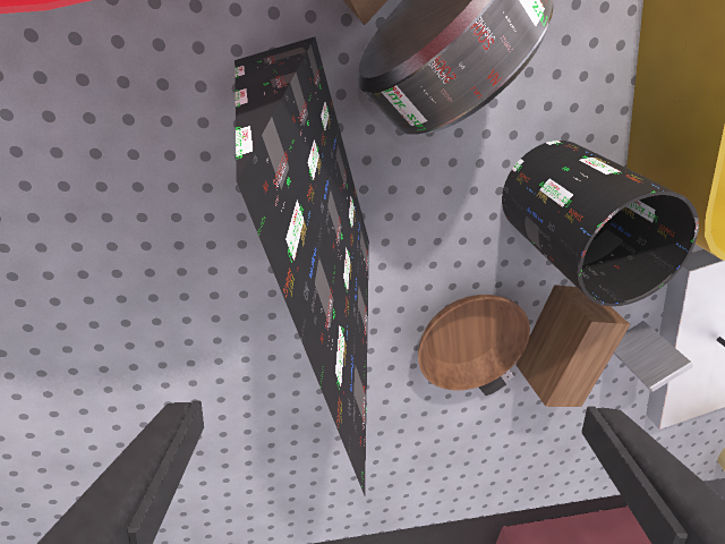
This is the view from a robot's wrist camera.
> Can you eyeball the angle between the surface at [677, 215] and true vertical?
About 0°
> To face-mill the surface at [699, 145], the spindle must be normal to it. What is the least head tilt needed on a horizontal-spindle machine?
About 0°
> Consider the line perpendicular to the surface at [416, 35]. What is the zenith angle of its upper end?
About 90°
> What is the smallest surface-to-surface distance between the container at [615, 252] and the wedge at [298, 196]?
About 9 centimeters
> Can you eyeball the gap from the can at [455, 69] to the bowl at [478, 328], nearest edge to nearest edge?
About 13 centimeters
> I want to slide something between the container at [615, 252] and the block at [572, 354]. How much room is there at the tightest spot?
About 5 centimeters
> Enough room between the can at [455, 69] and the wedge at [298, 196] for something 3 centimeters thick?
No
